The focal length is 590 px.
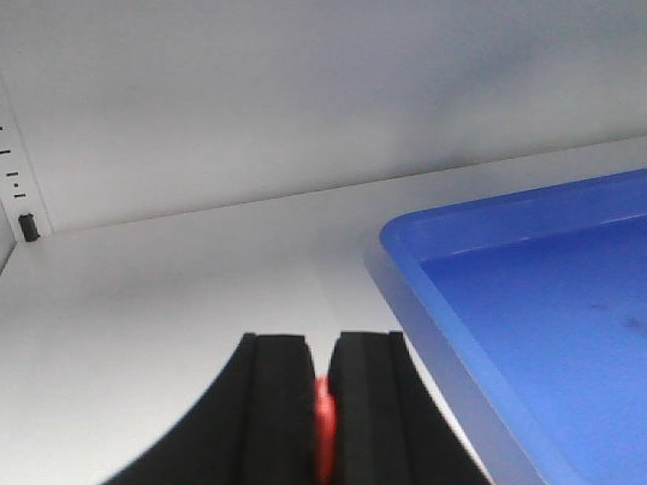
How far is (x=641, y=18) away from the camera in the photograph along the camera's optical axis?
0.559 m

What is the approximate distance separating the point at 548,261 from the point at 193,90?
0.313 metres

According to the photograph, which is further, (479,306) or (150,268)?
(150,268)

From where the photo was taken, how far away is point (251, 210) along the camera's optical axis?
1.750ft

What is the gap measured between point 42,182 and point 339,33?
0.282m

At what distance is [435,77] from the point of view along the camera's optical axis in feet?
1.775

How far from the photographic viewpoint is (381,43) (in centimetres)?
51.6

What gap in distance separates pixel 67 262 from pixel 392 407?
0.439 m

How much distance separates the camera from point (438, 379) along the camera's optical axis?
32.6 cm

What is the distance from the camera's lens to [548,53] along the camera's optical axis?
55.5 cm

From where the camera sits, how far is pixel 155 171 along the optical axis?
0.523 m

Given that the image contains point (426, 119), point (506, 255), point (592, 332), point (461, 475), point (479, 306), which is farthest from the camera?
point (426, 119)

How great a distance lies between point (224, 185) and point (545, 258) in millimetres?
284

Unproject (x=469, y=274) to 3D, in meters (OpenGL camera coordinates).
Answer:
(0.099, -0.022, -0.404)

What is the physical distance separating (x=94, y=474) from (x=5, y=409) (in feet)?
0.265

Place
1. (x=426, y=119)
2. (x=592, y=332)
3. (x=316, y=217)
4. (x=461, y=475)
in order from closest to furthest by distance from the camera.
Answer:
1. (x=461, y=475)
2. (x=592, y=332)
3. (x=316, y=217)
4. (x=426, y=119)

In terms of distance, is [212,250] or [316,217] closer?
[212,250]

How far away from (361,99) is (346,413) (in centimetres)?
47.1

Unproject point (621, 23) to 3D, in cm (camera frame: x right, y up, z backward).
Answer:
(28.1, 20.7, -55.7)

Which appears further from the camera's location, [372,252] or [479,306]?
[372,252]

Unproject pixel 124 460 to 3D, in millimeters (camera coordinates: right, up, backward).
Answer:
(-98, -107, -299)

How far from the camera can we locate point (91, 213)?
52.8 centimetres

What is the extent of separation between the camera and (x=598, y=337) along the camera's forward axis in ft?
1.117
